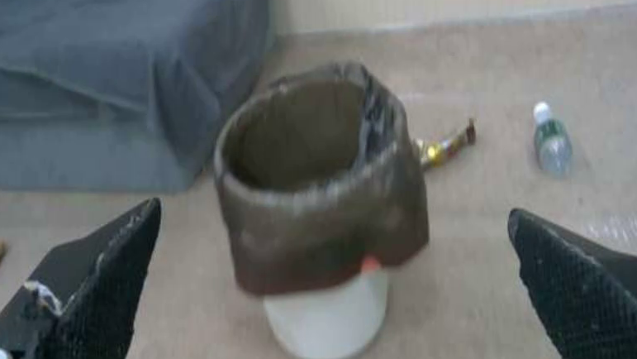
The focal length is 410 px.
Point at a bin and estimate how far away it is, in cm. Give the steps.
Location: (323, 234)
Endpoints: (229, 236), (424, 194)
Apparent span = √((424 − 229)² + (236 − 194)²) = 199 px
True span ≈ 25.1 cm
Depth = focal length × true span ÷ apparent span = 410 × 25.1 ÷ 199 = 51.7 cm
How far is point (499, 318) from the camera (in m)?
0.604
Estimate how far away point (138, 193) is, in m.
1.049
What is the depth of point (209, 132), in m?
1.006
